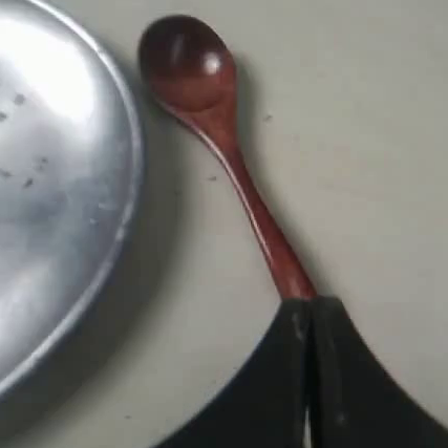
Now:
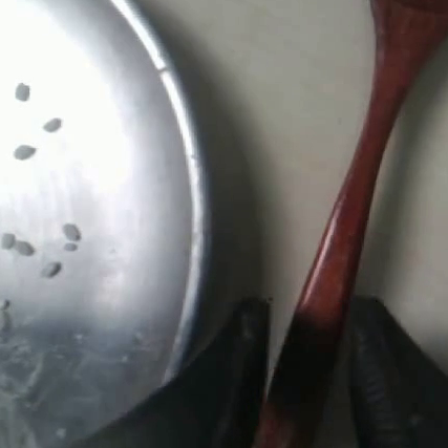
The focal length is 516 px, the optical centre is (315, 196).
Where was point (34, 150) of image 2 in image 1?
out of view
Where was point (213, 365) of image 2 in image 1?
on the gripper
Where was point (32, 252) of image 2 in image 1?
out of view
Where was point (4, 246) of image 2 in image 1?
out of view
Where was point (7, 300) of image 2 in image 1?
out of view
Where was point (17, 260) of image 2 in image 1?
out of view
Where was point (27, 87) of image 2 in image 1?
out of view
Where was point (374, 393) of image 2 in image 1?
on the gripper
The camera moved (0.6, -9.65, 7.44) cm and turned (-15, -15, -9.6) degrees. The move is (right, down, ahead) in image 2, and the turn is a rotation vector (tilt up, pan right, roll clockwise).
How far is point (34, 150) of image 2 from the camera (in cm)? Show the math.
Same point in image 1: out of view, so can't triangulate
Estimated depth ≈ 13.5 cm
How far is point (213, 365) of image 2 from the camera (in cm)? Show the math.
Same point in image 1: it moves with the camera, so can't triangulate
Estimated depth ≈ 8.5 cm
